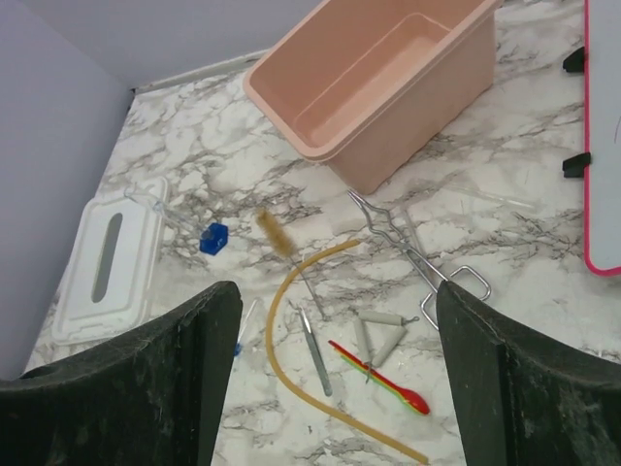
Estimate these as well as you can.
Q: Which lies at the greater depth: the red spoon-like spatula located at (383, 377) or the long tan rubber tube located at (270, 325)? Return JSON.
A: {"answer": "long tan rubber tube"}
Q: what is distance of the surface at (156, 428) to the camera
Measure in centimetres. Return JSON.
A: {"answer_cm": 8.9}
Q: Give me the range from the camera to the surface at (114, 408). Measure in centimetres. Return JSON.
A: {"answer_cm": 7.5}
